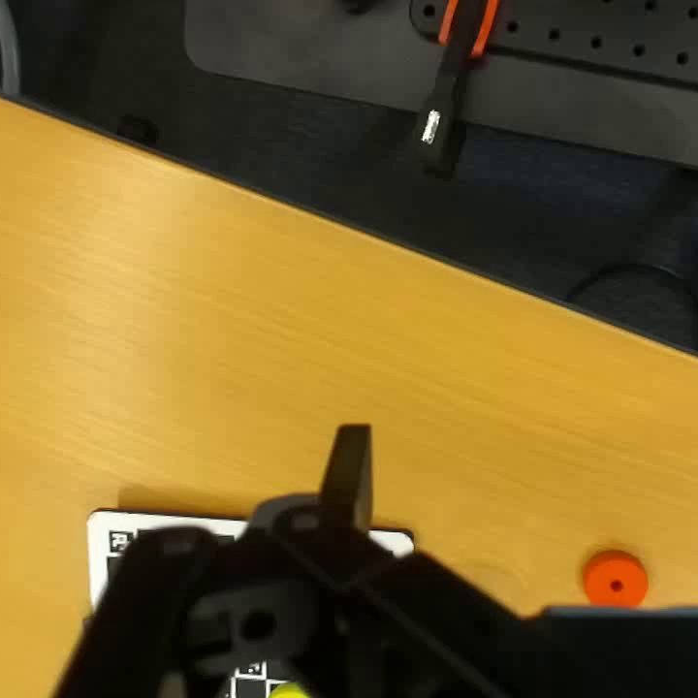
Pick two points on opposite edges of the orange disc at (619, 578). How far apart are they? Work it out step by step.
True size ≈ 3.8 cm
Endpoints: (581, 578), (648, 578)
Apparent size = 648 − 581 = 67 px
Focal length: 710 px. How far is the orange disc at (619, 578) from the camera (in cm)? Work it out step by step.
Distance from the camera = focal length × true size ÷ apparent size = 710 × 3.8 ÷ 67 = 40.3 cm
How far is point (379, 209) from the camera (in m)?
1.330
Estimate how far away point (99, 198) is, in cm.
41.3
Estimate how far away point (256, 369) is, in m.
0.424
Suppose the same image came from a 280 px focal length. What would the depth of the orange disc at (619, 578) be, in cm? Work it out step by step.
Distance from the camera = focal length × true size ÷ apparent size = 280 × 3.8 ÷ 67 = 15.9 cm
